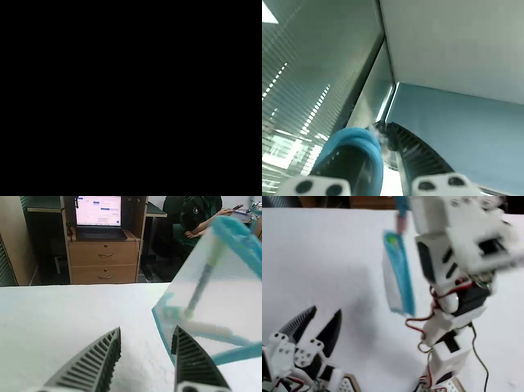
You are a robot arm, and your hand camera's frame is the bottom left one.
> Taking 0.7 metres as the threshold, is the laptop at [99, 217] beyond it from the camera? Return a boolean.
true
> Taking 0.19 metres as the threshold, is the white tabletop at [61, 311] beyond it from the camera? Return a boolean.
true
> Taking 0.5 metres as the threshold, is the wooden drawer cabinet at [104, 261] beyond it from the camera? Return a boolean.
true
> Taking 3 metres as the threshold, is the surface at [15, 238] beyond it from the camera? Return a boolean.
false
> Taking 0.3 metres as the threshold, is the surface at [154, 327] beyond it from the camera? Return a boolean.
true
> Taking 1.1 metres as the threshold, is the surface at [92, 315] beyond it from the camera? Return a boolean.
false
